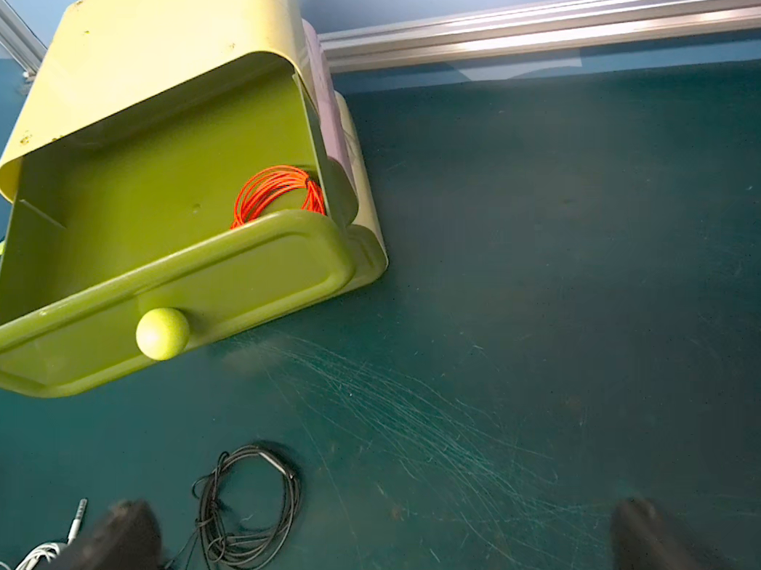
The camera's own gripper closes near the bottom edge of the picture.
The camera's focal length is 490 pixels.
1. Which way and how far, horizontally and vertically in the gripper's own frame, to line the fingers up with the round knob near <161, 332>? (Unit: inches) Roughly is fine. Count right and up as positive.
(-4, -2)
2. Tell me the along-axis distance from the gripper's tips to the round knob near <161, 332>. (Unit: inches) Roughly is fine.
5
